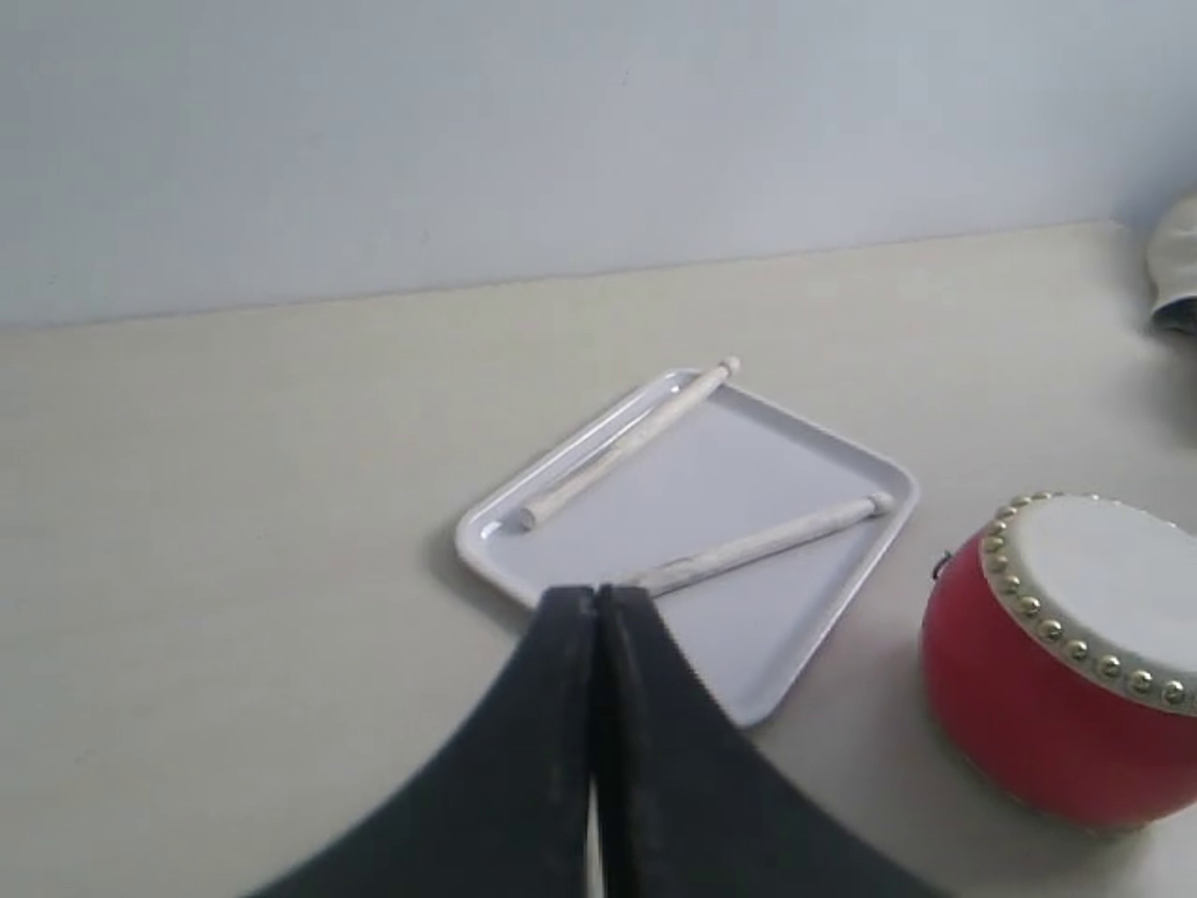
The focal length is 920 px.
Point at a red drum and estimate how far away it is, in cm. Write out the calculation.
Location: (1061, 616)
Edges: (1059, 494), (1059, 816)
Span in pixels = 816 − 494 = 322 px
Real span ≈ 13.8 cm
Depth = focal length × real span ÷ span in pixels = 920 × 13.8 ÷ 322 = 39.4 cm
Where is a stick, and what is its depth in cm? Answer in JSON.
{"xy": [543, 506], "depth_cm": 53.9}
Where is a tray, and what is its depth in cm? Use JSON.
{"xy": [741, 466], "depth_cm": 60.2}
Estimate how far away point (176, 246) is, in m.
0.646
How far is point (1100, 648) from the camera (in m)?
0.357
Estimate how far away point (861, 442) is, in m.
0.640
